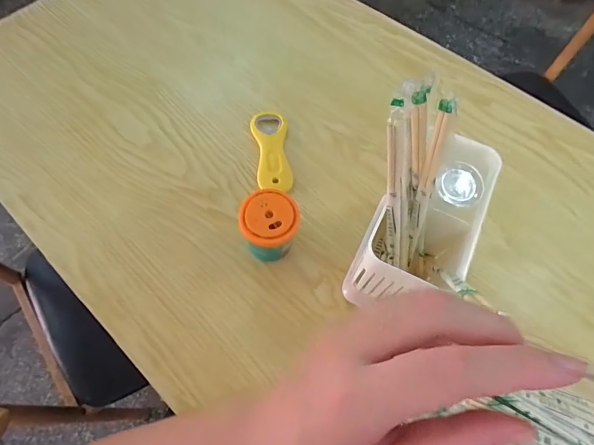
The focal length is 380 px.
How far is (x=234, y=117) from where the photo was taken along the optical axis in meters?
0.510

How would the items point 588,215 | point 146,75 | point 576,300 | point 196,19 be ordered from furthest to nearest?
1. point 196,19
2. point 146,75
3. point 588,215
4. point 576,300

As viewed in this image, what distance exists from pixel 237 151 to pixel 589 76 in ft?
5.690

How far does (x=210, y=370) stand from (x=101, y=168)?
0.949ft

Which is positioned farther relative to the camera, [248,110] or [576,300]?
[248,110]

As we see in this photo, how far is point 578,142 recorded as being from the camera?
0.518 metres

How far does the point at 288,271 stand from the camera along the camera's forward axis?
1.381 feet

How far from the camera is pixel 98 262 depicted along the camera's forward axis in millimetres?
416

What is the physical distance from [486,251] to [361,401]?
352mm

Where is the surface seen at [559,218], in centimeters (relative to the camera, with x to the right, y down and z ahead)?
(30.2, -0.4, 46.8)

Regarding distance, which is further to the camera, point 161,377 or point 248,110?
point 248,110

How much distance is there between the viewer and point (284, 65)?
57.4cm

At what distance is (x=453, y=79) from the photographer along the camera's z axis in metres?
0.555

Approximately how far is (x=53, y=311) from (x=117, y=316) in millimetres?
383

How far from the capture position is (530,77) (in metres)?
1.047

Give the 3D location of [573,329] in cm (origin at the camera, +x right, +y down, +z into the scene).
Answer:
(28.3, 11.1, 41.6)

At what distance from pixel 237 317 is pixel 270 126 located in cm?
25.1

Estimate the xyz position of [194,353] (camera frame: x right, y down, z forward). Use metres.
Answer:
(-0.102, 0.130, 0.368)

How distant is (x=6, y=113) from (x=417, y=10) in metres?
1.915

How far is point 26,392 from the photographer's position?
0.984m

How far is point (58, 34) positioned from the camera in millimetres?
574

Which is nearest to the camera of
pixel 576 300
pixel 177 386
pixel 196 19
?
pixel 177 386

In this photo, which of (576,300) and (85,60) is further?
(85,60)
